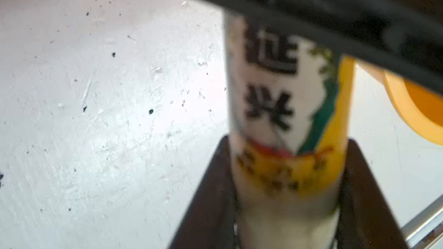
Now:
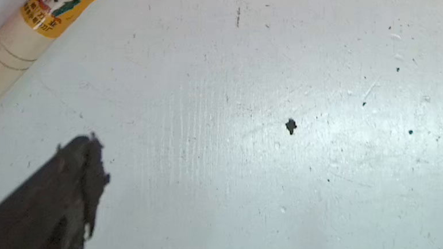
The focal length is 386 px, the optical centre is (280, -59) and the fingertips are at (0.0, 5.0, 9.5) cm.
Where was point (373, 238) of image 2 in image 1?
[146, 234]
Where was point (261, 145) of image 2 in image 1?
out of view
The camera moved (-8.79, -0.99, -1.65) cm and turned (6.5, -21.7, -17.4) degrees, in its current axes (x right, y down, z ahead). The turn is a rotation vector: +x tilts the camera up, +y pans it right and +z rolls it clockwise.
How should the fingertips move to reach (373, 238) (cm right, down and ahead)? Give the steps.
Same point in image 1: (146, 234)
Lens distortion: small
Corrected for the turn = (146, 234) rotated by (-6.5, 21.7, 17.4) degrees = (205, 242)
Shift in x = 205 - 373 = -168 px
Pixels from centre = 205 - 280 = -75 px
Depth = (focal length × move right - pixels from centre × move ahead) / shift = (386 × (-8.79) - (-75) × (-1.65)) / (-168) = (-3392.94 - 123.75) / (-168) = -3516.69 / (-168) = 20.9 cm
Right of the camera ≈ 5.0 cm
Down from the camera ≈ 15.1 cm
From the fingertips = (right, down, depth) - fingertips = (5.0, 15.1, 20.9) - (0.0, 5.0, 9.5) = (5.0, 10.1, 11.4) cm
Between the fingers? no
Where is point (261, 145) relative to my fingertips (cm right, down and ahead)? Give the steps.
Same point in image 1: out of view, so can't triangulate
Depth ≈ 21.3 cm
Right of the camera ≈ -1.1 cm
Down from the camera ≈ 10.6 cm
From the fingertips = (right, down, depth) - fingertips = (-1.1, 10.6, 21.3) - (0.0, 5.0, 9.5) = (-1.1, 5.6, 11.8) cm
Between the fingers? no
